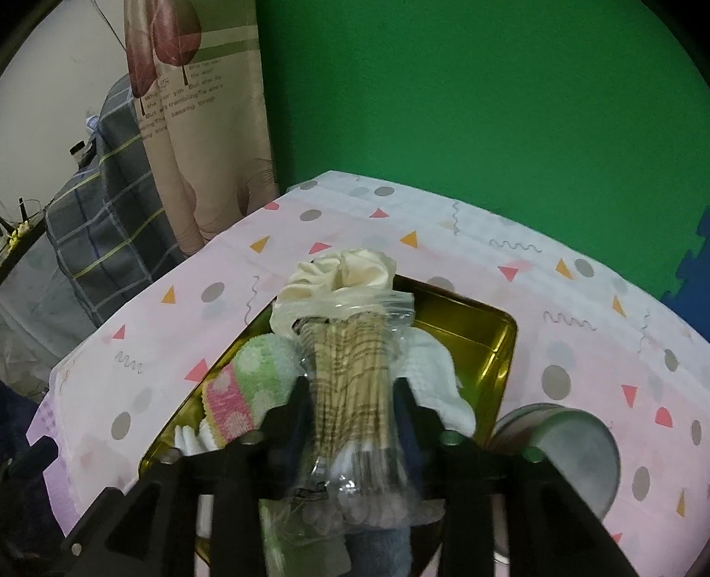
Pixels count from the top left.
less depth (the cream scrunchie located at [342, 273] vs the white cloth located at [433, 373]) ... The white cloth
distance between the gold-lined tin located at [470, 323] and the striped dotted towel located at [260, 373] ... 15.6 cm
depth gap the point at [538, 251] vs the point at [488, 427] ... 16.3 cm
depth reading for the striped dotted towel located at [260, 373] ... 12.2 cm
dist the point at [488, 427] to the white cloth located at [433, 373] ... 4.7 cm
Euclidean the cream scrunchie located at [342, 273]–the point at [538, 251] ... 26.1 cm
the point at [250, 124] distance from the point at [322, 99] ... 14.0 cm
